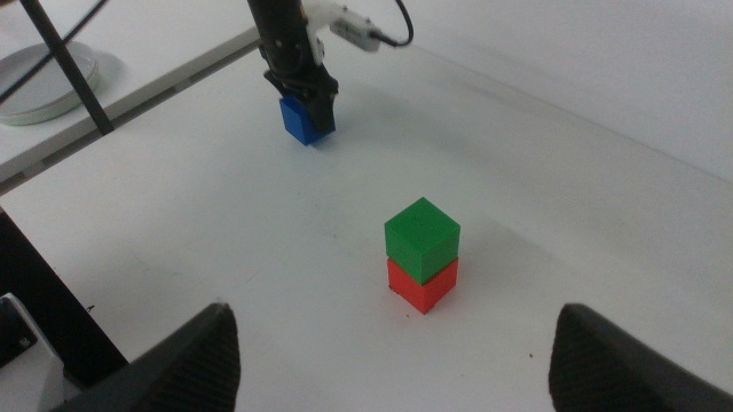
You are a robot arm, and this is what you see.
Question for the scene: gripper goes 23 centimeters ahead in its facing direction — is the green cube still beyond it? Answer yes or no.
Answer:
Yes.
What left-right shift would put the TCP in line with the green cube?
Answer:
Right by 4.1 centimeters.
